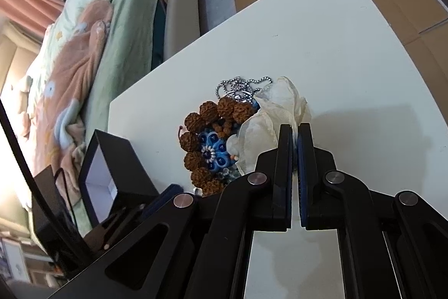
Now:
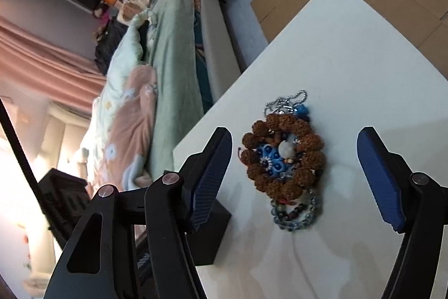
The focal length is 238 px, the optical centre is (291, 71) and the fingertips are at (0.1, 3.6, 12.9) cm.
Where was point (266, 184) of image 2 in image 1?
[204, 181]
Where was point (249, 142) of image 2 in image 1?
[193, 125]
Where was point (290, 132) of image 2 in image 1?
[242, 124]
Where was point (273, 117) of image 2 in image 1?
[227, 103]
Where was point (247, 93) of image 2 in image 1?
[203, 58]
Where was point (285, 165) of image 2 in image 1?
[230, 161]
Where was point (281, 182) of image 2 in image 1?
[222, 182]
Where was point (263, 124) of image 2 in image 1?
[213, 107]
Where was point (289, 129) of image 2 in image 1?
[243, 122]
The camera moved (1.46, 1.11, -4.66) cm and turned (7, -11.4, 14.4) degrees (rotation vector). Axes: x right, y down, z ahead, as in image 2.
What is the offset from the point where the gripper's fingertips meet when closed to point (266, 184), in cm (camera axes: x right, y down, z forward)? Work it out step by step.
In image 1: (204, 181)
Lens distortion: too large to triangulate
Depth ≈ 21.6 cm
Right of the camera ≈ -2.6 cm
Down from the camera ≈ 11.2 cm
Offset = (right, down, depth) − fingertips = (-2.6, 11.2, 21.6) − (0.1, 3.6, 12.9) = (-2.7, 7.6, 8.7) cm
If I closed now, would that point be between the fingertips? no
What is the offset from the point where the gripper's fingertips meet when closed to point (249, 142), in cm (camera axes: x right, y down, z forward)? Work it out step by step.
In image 1: (193, 125)
Lens distortion: too large to triangulate
Depth ≈ 24.4 cm
Right of the camera ≈ -4.5 cm
Down from the camera ≈ 7.6 cm
Offset = (right, down, depth) − fingertips = (-4.5, 7.6, 24.4) − (0.1, 3.6, 12.9) = (-4.6, 4.0, 11.5) cm
If I closed now, would that point be between the fingertips? no
